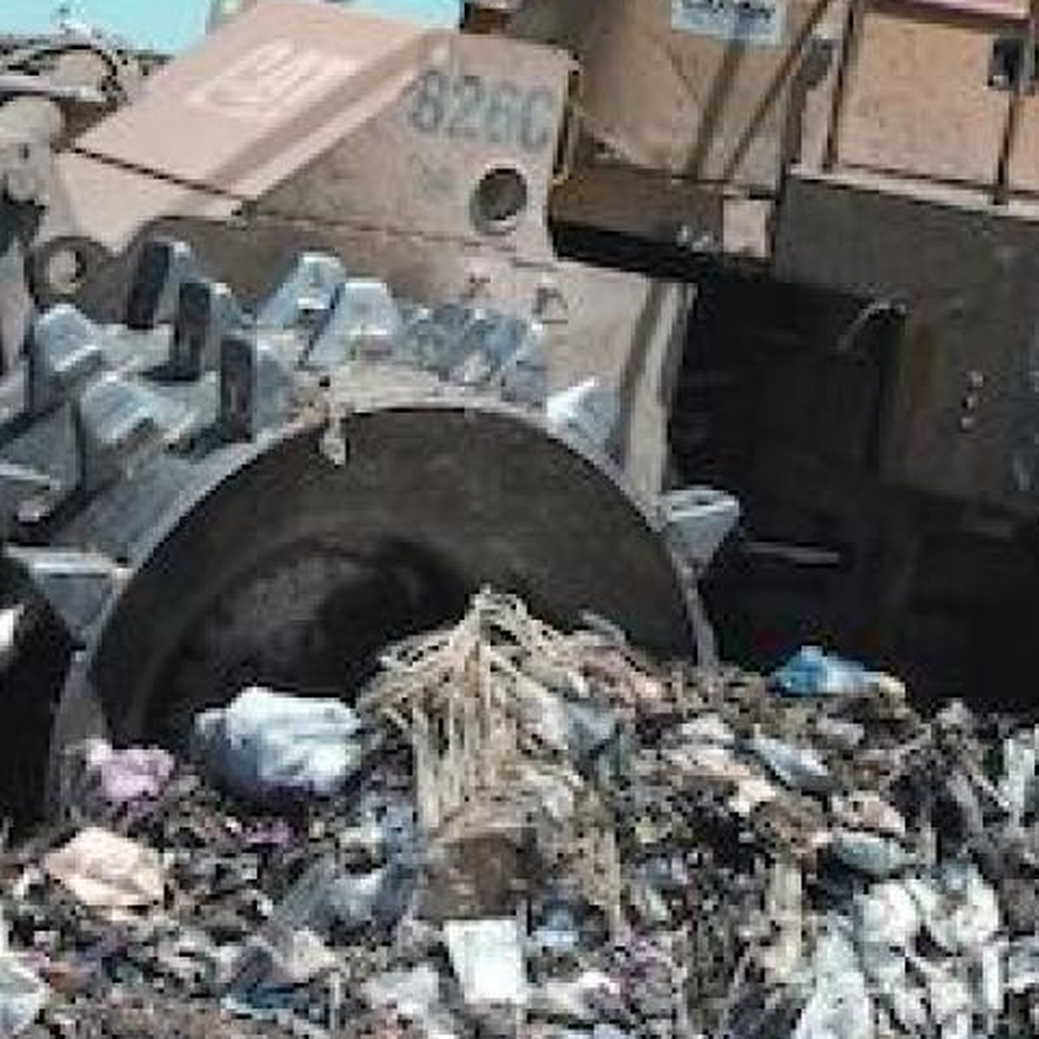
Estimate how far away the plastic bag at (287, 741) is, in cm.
675.4
